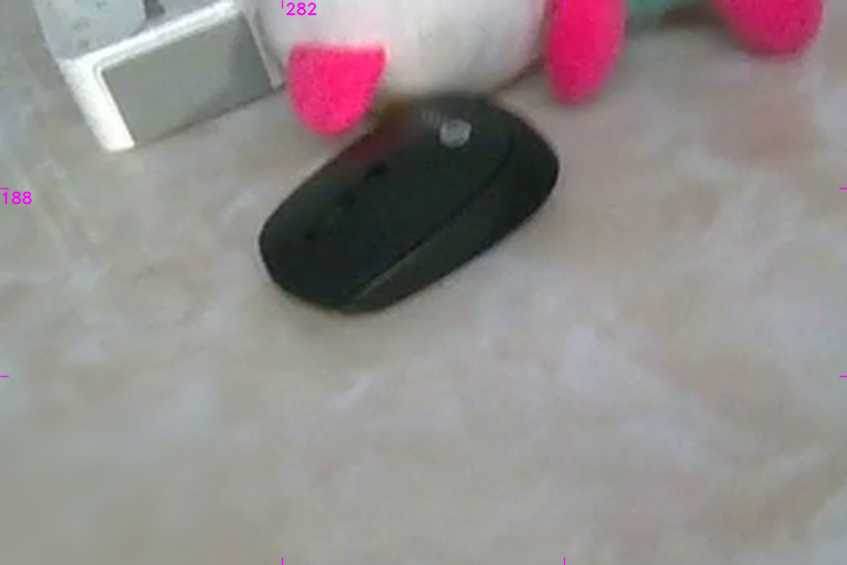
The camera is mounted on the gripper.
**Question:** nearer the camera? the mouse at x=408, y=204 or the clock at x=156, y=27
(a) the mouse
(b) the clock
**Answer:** a

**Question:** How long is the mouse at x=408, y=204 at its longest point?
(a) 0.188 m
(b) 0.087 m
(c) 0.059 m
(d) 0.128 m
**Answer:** b

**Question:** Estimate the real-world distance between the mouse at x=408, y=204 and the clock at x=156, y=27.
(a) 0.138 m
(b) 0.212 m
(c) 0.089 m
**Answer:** a

